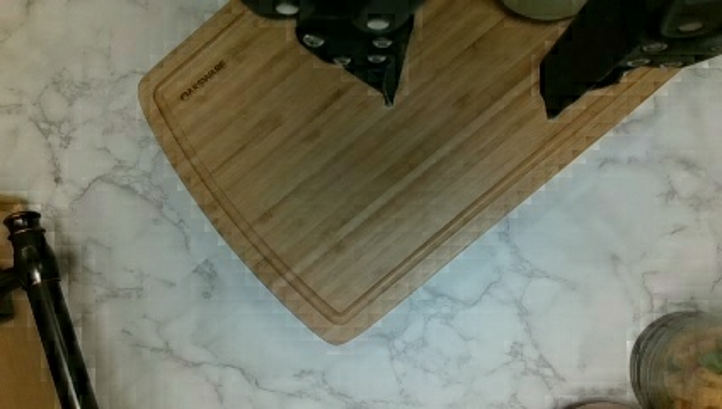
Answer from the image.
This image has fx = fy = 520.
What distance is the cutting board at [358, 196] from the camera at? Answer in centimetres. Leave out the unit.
43.7
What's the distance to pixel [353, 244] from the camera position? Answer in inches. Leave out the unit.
17.0
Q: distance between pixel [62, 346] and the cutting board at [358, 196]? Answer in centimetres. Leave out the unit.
24.2
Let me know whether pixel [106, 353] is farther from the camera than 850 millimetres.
no
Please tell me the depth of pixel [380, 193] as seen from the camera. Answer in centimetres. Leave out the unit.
43.7
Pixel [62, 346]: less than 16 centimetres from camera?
no
